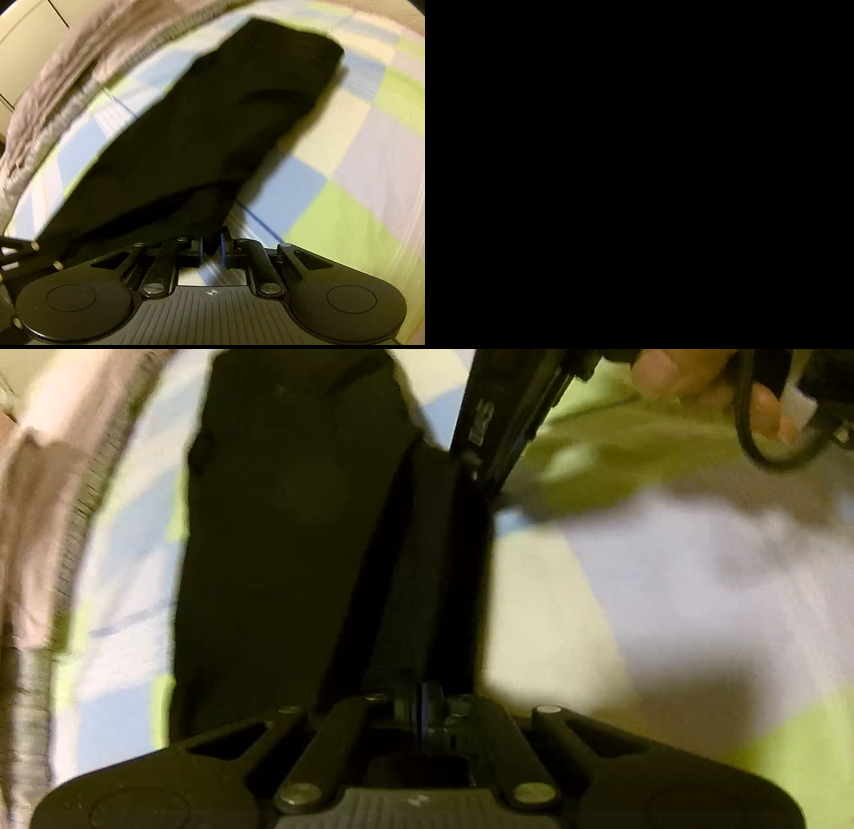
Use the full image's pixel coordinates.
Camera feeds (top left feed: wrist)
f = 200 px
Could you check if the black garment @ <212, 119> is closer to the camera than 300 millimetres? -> Yes
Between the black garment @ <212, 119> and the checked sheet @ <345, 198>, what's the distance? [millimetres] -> Roughly 152 millimetres in a straight line.
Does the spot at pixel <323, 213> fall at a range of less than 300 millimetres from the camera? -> Yes
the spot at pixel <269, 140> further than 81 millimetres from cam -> Yes
